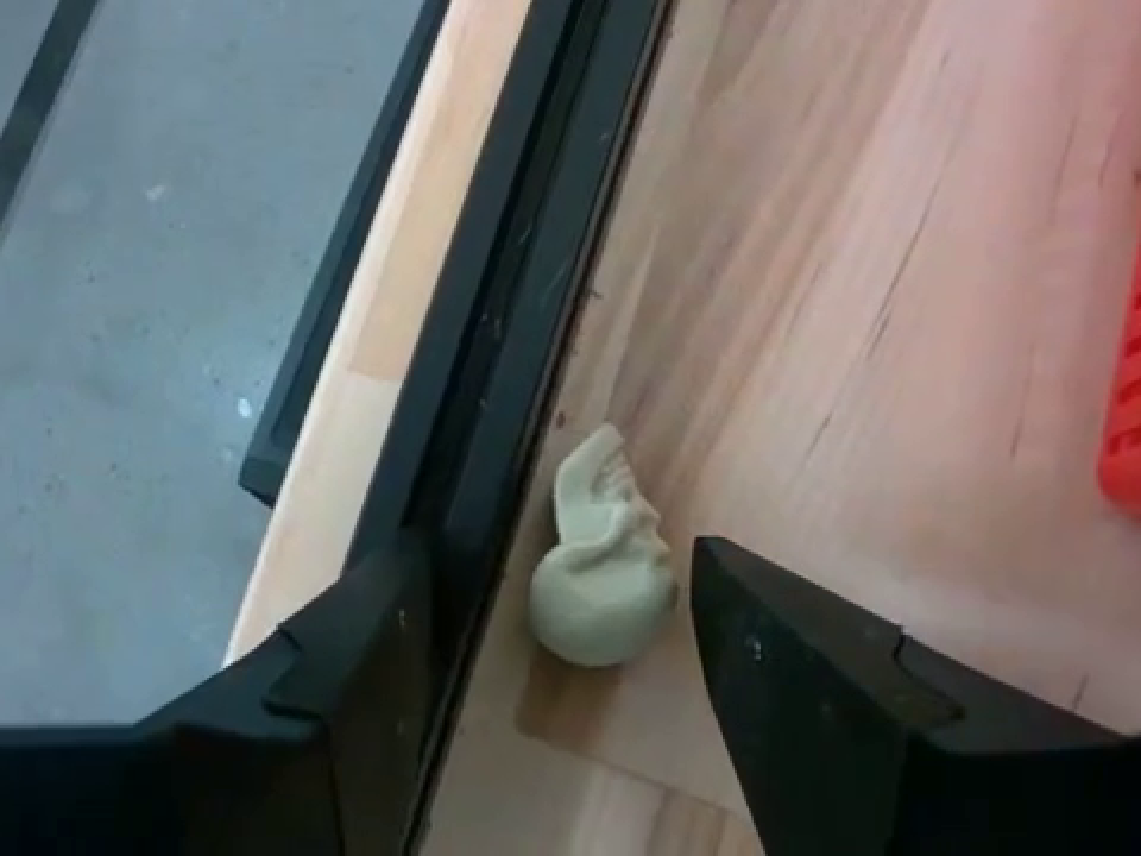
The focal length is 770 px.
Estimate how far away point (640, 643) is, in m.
0.11
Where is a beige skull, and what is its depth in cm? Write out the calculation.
Position in the image: (600, 578)
Edge pixels: (584, 667), (630, 468)
Apparent size = √((630 − 584)² + (667 − 468)²) = 204 px
True size ≈ 2.9 cm
Distance = focal length × true size / apparent size = 770 × 2.9 / 204 = 10.9 cm
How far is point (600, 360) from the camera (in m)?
0.12
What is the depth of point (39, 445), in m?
1.07
